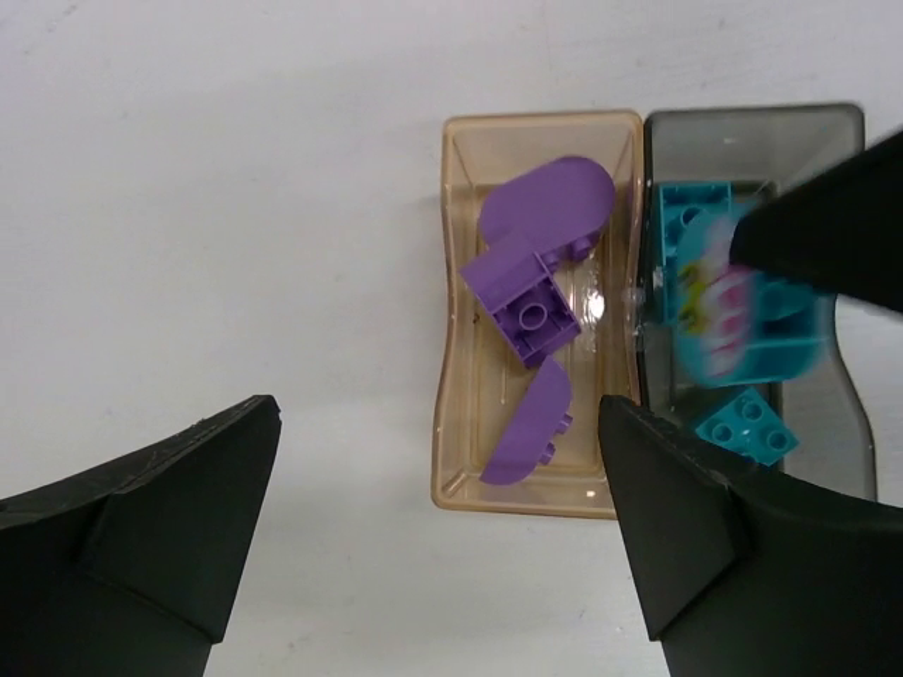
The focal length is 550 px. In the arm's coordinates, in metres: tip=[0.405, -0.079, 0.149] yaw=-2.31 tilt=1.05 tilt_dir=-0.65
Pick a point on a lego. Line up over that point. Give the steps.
Lego: at (510, 278)
Where the gripper would land: (483, 417)
Error right in the image: about 0.017 m
Error up in the image: about 0.056 m
Image right, in the arm's axes = (cos(yaw), sin(yaw)) = (cos(-2.31), sin(-2.31)) = (-0.674, -0.739)
Image up, in the arm's axes = (-sin(yaw), cos(yaw)) = (0.739, -0.674)
Move = error right * image right + error up * image up = 0.017 * (-0.674, -0.739) + 0.056 * (0.739, -0.674) = (0.030, -0.050) m
Target = tip + move = (0.405, -0.079) + (0.030, -0.050) = (0.435, -0.129) m
Length of the move = sqrt(0.030^2 + (-0.050)^2) = 0.058 m
Lined up to begin with (within 0.02 m)? 0.058 >= 0.02, so no
